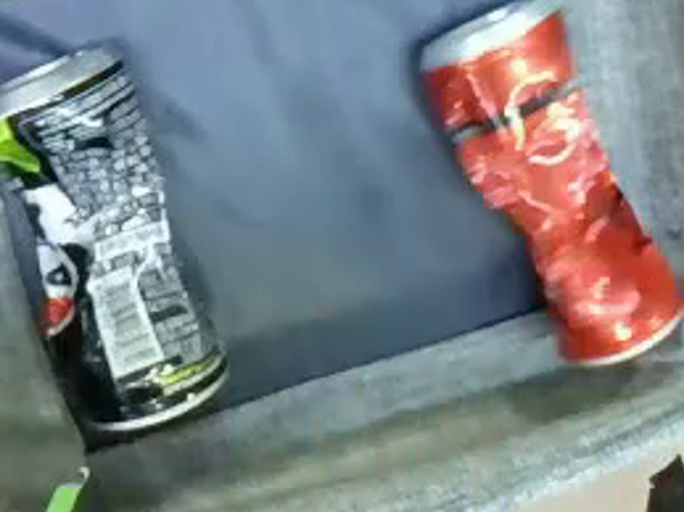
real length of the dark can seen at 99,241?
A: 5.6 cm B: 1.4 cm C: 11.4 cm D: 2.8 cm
C
